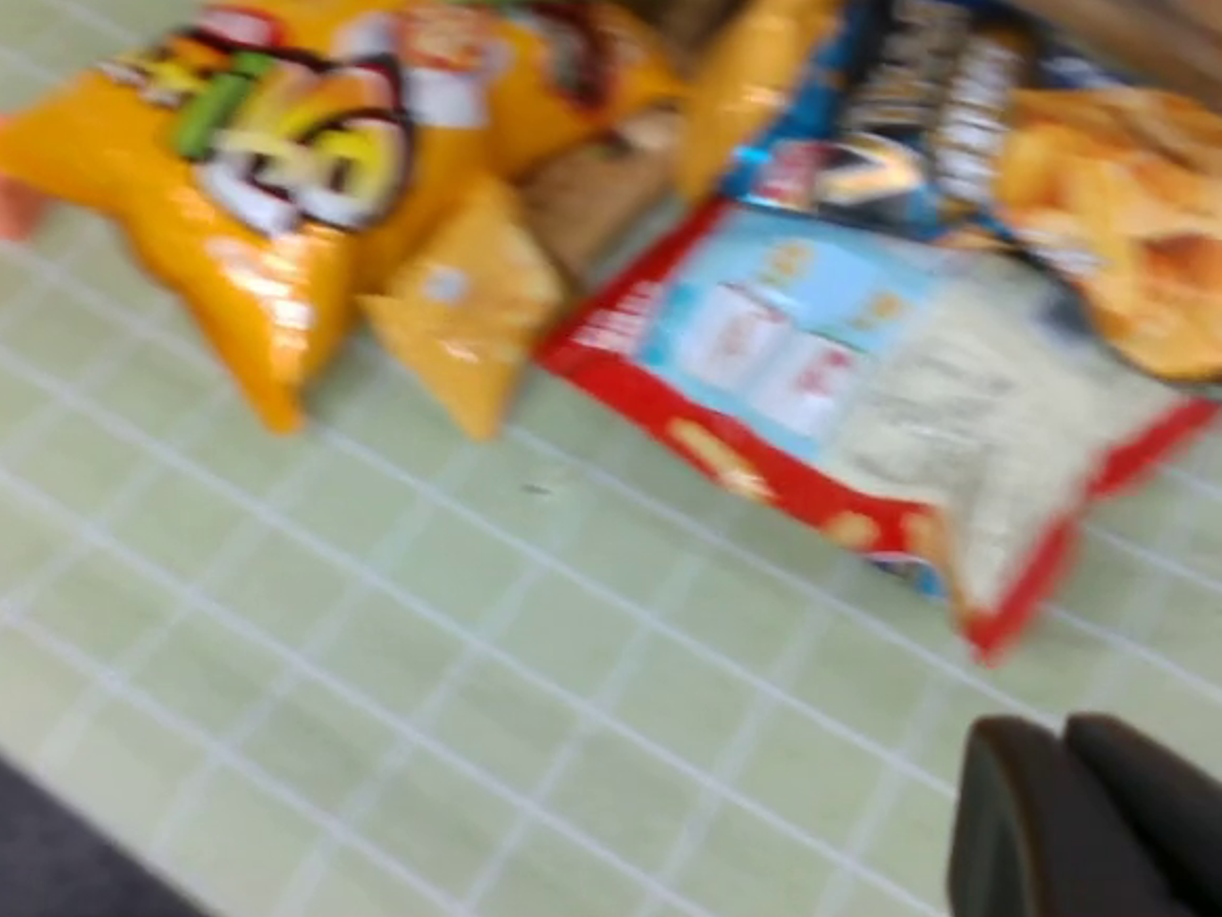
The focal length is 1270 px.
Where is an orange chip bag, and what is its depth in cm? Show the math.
Location: (461, 316)
Endpoints: (418, 377), (541, 252)
Span in the image = sqrt((541 - 418)**2 + (377 - 252)**2) = 175 px
Physical span ~ 6.9 cm
Depth = focal length * physical span / span in the image = 1270 * 6.9 / 175 = 50.1 cm
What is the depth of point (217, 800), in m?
0.412
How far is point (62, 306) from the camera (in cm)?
51.0
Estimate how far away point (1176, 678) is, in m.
0.454
